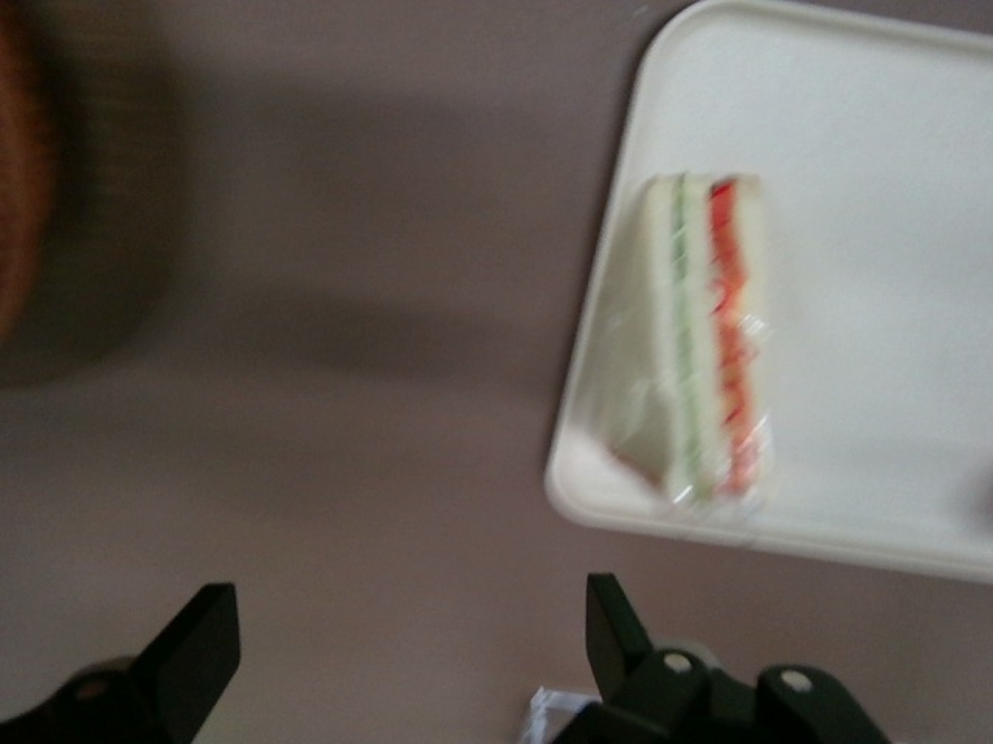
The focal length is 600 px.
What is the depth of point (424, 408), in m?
0.339
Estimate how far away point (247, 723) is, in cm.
46.9
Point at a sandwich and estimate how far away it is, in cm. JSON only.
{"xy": [705, 343], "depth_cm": 24.5}
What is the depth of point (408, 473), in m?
0.359
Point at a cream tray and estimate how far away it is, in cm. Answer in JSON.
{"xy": [868, 171], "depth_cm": 27.4}
